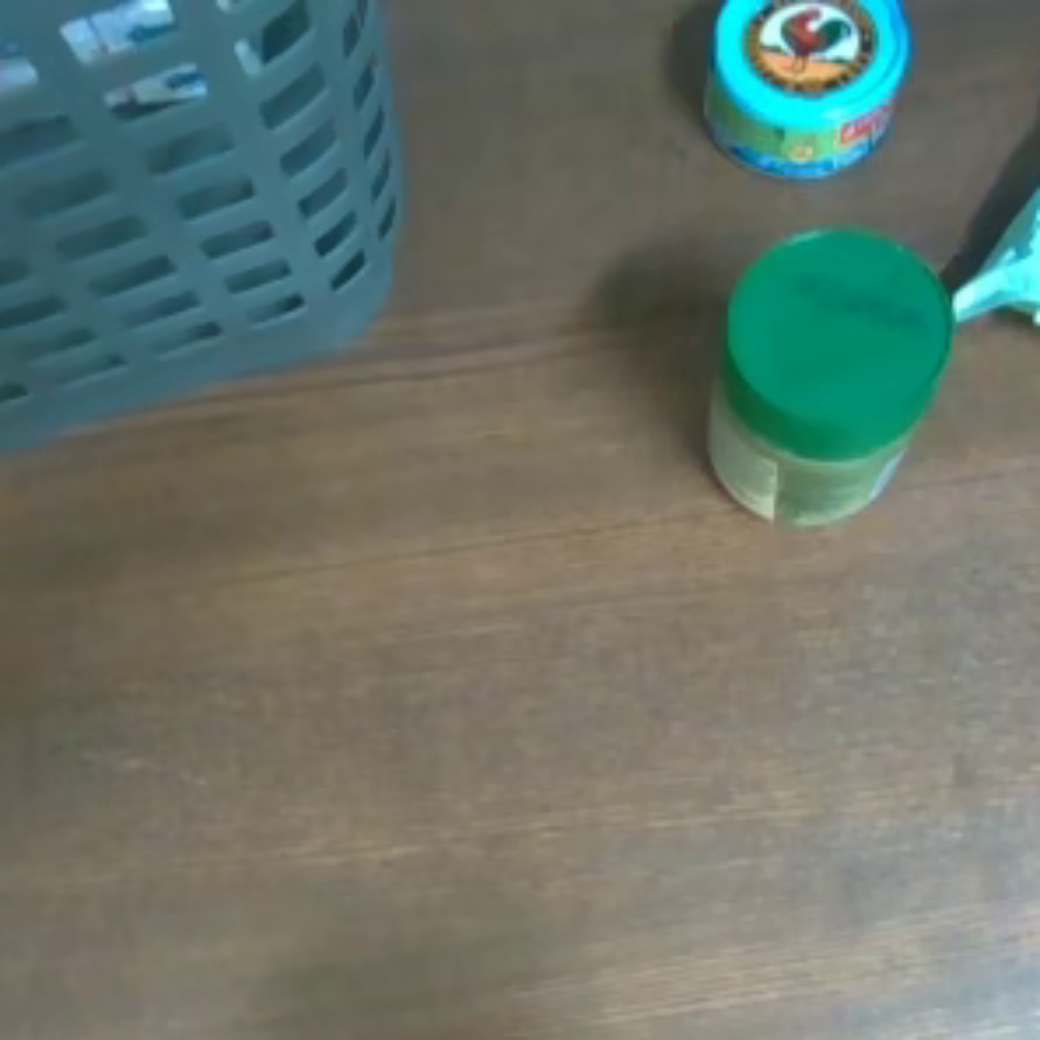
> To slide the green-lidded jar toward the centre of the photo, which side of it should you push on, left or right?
Right
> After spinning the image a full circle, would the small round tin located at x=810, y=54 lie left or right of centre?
Right
